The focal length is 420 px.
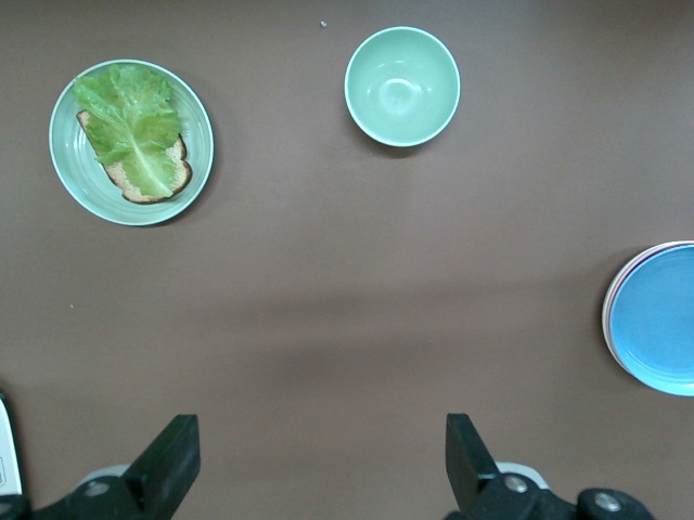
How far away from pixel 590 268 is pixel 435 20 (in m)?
0.39

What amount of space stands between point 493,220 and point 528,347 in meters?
0.18

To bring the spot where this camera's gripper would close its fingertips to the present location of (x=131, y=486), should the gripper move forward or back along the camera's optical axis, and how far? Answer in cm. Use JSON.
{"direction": "back", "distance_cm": 5.4}

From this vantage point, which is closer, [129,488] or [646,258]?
[129,488]

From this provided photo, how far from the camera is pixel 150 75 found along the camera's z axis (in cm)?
50.8

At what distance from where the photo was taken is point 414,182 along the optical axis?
0.55m

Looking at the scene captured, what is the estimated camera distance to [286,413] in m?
0.58

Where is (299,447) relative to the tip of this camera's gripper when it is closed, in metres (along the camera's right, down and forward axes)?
(-0.061, 0.196, 0.426)

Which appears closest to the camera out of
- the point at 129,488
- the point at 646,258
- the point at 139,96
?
the point at 129,488

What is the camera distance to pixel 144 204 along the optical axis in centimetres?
54.0

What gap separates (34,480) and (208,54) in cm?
63.4

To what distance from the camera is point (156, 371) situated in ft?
1.89

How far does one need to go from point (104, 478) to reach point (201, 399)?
511 mm

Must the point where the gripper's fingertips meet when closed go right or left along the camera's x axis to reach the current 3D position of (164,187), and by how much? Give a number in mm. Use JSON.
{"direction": "left", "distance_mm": 211}

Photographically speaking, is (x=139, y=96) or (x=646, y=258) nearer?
(x=139, y=96)

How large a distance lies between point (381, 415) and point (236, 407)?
0.20m

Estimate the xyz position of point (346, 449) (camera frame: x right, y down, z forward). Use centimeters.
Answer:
(-0.6, 26.1, 59.2)

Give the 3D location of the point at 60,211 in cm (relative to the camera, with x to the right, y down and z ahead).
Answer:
(-38.3, -7.0, 54.9)

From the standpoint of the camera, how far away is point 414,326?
574 millimetres

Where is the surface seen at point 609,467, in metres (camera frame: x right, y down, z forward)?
(0.376, 0.294, 0.603)

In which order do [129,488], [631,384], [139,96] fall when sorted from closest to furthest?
[129,488] < [139,96] < [631,384]

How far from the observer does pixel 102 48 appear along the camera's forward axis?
1.735 feet

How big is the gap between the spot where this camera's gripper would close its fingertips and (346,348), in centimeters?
41.4

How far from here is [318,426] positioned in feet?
1.93

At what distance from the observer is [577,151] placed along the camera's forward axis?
55.2 cm

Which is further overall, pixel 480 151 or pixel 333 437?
pixel 333 437

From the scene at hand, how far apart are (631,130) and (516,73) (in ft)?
0.56
